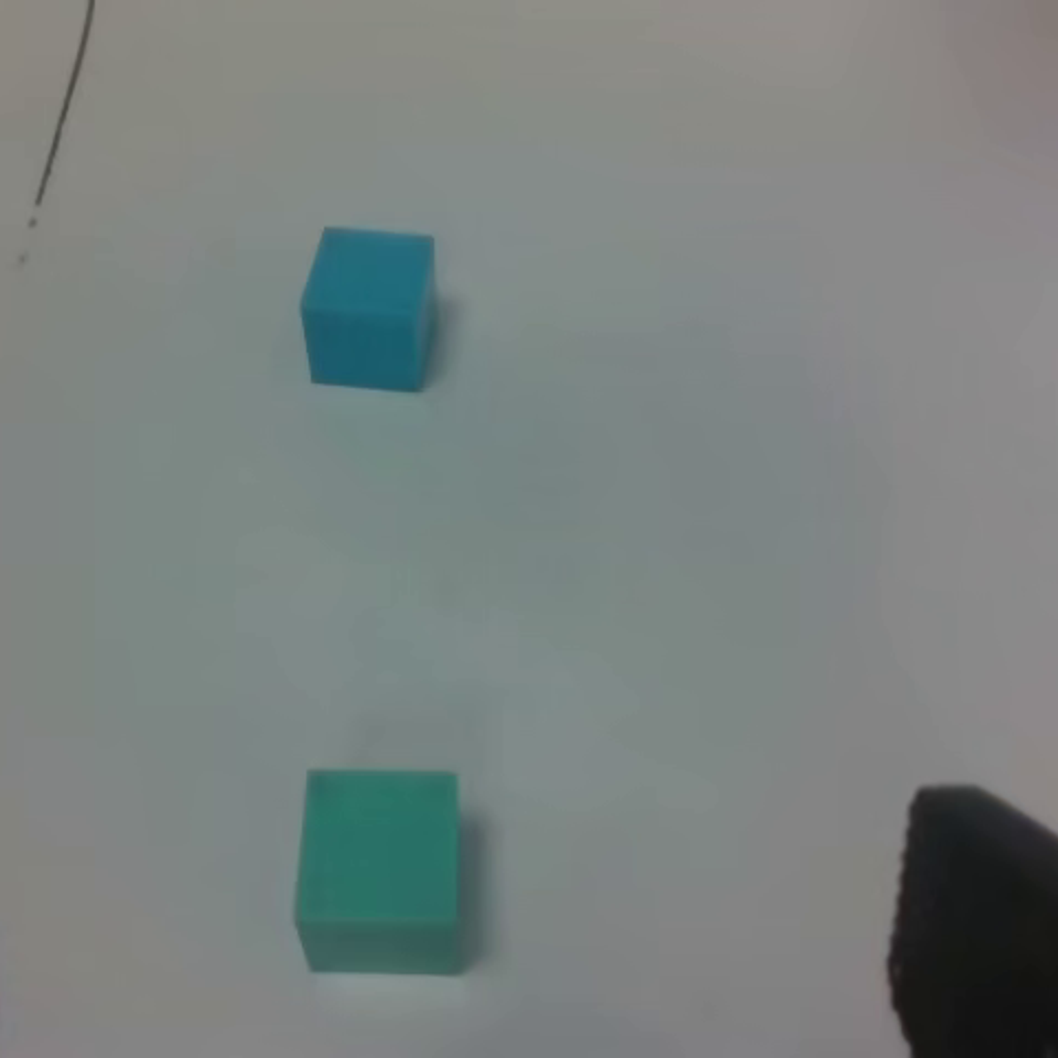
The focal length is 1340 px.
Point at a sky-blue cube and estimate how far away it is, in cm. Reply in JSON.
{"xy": [371, 305], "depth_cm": 42.7}
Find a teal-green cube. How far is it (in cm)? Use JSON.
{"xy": [378, 871], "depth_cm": 31.3}
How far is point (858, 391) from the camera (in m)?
0.456
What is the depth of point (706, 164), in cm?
53.1
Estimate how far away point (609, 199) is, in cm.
51.8
